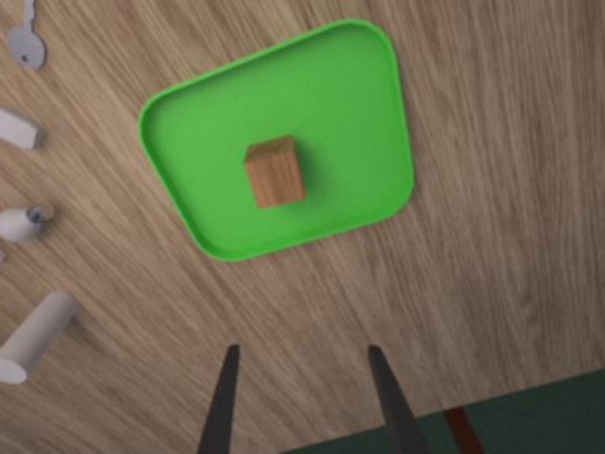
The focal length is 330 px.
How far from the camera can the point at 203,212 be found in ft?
0.90

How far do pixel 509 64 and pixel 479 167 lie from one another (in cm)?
7.2

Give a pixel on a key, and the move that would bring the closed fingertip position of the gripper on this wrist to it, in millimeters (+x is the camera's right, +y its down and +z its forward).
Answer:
(27, 40), offset (-181, -171, 71)

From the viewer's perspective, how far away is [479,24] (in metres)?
0.23

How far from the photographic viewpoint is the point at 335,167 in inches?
10.37

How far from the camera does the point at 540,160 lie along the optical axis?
27.6 centimetres

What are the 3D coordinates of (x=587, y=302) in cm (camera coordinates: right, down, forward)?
(28.0, 7.4, 35.6)

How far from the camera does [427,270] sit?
1.065 feet

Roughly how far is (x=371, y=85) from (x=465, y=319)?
26.0cm

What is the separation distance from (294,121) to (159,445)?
1.595ft

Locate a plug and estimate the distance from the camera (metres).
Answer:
(11, 126), 0.222 metres

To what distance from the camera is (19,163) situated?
247mm

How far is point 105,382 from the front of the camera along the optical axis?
385mm

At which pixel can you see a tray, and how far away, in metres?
[275, 100], 0.235 metres

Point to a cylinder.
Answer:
[32, 338]

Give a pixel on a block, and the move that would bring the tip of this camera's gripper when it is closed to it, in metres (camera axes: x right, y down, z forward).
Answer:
(274, 172), offset (-0.019, -0.084, 0.085)

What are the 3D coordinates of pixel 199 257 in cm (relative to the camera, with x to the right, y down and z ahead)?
(-9.6, 2.9, 30.2)

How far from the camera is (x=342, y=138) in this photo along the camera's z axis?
25.2 centimetres

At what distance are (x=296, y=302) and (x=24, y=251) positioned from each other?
260mm

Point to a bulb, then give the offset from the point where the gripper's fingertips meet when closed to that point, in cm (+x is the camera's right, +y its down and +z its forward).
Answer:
(23, 222), offset (-22.3, -5.2, 11.4)

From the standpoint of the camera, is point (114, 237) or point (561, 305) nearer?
point (114, 237)

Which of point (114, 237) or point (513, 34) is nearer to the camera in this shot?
point (513, 34)
